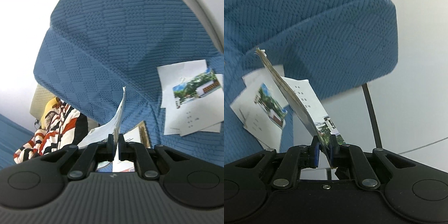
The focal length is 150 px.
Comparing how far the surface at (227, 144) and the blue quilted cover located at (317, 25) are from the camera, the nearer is the surface at (227, 144).
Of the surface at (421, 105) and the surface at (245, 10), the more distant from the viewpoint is the surface at (421, 105).
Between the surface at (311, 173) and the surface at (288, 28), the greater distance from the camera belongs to the surface at (311, 173).
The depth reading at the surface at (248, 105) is sixteen inches.
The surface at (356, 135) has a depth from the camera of twenty-seven inches.
